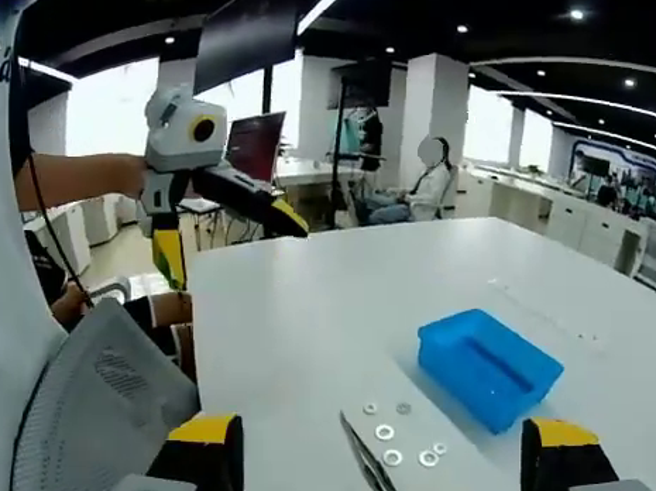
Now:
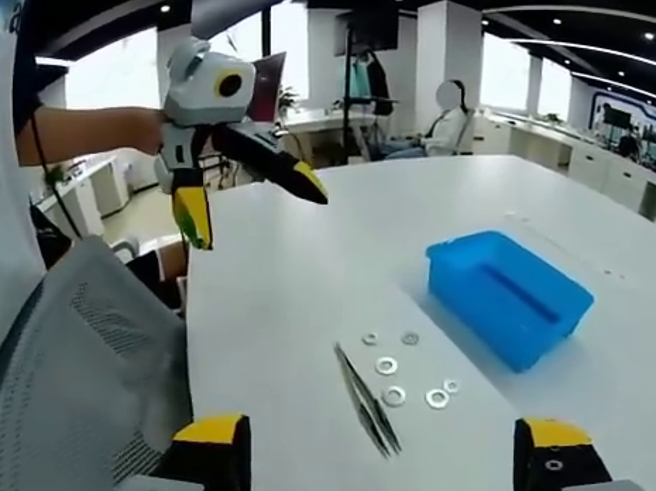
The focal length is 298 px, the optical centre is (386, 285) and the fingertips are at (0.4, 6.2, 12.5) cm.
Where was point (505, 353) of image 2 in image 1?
[485, 418]
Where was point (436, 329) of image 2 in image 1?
[425, 399]
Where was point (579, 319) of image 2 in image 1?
[550, 387]
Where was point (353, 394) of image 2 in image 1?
[358, 456]
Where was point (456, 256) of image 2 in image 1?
[443, 333]
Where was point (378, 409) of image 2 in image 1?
[380, 469]
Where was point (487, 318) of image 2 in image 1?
[470, 390]
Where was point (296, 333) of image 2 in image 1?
[304, 402]
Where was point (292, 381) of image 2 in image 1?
[304, 445]
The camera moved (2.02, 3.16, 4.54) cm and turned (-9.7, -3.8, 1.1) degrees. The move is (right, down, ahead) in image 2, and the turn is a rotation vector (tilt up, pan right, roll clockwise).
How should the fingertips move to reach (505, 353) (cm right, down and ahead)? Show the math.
In image 1: (485, 418)
Lens distortion: too large to triangulate
Depth by eye ≈ 26.4 cm
Right of the camera ≈ 11.4 cm
Down from the camera ≈ 6.5 cm
Offset = (right, down, depth) − fingertips = (11.4, 6.5, 26.4) − (0.4, 6.2, 12.5) = (11.0, 0.3, 13.9) cm
Between the fingers? no
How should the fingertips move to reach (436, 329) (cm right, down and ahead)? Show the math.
In image 1: (425, 399)
Lens distortion: too large to triangulate
Depth by eye ≈ 30.3 cm
Right of the camera = (x − centre x) × depth ÷ focal length = (436 − 386) × 30.3 ÷ 298 = 5.1 cm
Down from the camera = (y − centre y) × depth ÷ focal length = (329 − 285) × 30.3 ÷ 298 = 4.5 cm
Offset = (right, down, depth) − fingertips = (5.1, 4.5, 30.3) − (0.4, 6.2, 12.5) = (4.7, -1.7, 17.8) cm
Between the fingers? no
